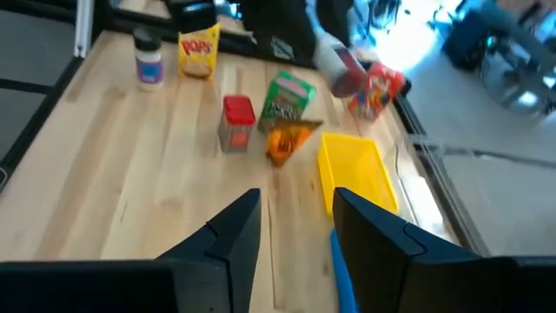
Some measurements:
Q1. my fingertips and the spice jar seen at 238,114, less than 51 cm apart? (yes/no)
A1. yes

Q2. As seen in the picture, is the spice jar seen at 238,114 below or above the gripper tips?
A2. above

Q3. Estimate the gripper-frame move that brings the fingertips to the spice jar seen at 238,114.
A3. left: 7.3 cm; down: 4.3 cm; forward: 35.7 cm

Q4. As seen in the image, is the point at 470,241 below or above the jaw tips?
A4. below

